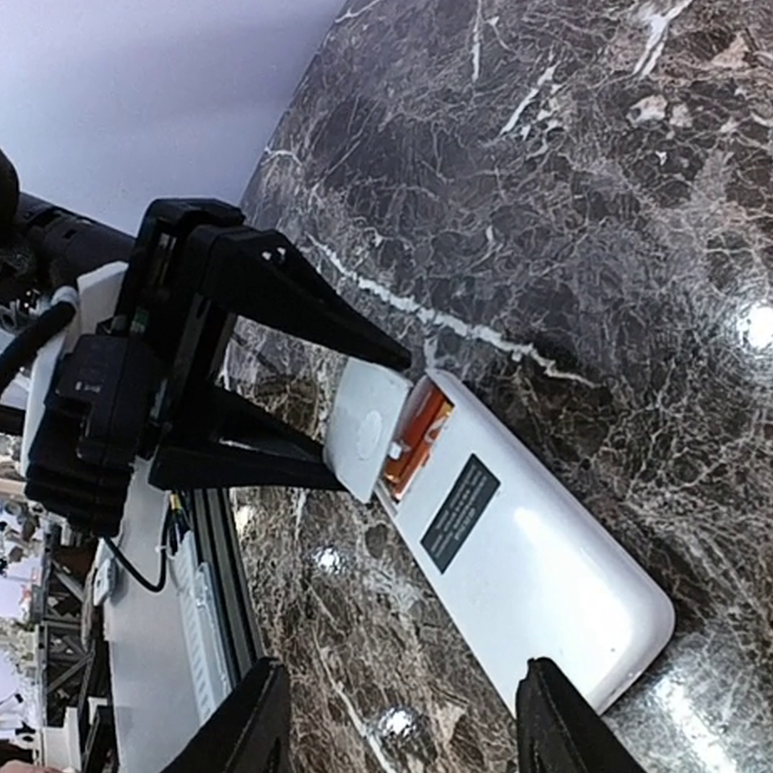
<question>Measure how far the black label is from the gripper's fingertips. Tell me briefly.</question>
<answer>The gap between the jaw tips and the black label is about 3.4 inches.</answer>
